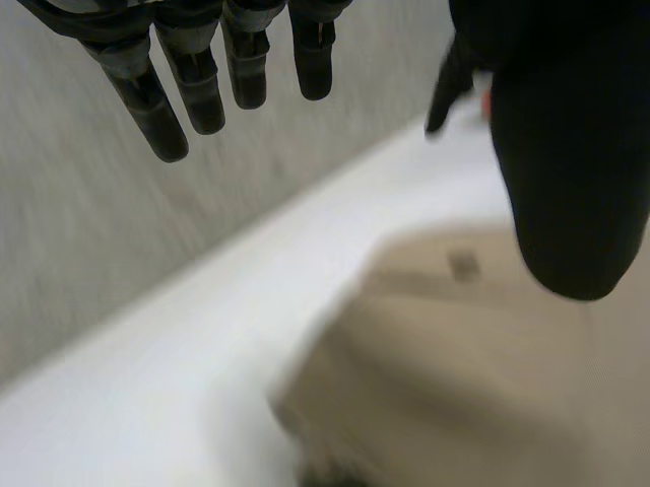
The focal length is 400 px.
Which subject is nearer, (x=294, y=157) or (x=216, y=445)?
(x=216, y=445)

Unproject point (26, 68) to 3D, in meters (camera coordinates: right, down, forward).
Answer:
(-0.398, -0.238, 0.526)

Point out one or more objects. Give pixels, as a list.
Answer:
- garment (457, 356)

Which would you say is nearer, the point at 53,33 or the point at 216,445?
the point at 216,445

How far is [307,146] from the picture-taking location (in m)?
0.777

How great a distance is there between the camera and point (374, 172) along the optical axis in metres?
0.731

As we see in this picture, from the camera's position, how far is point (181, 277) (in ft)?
2.198

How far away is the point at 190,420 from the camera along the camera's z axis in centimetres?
32.8

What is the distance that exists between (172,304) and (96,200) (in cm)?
19.4

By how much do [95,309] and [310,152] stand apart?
0.463 meters

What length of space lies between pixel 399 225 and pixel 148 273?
1.357 feet

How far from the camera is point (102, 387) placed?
0.441 metres

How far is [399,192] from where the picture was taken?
1.921 feet

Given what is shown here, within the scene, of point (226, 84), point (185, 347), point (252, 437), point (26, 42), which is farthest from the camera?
point (226, 84)

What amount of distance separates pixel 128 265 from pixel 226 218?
6.96 inches

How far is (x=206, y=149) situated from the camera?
2.204 ft

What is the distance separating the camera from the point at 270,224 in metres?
0.720

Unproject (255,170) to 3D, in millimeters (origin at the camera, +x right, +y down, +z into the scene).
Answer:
(-128, -138, 724)
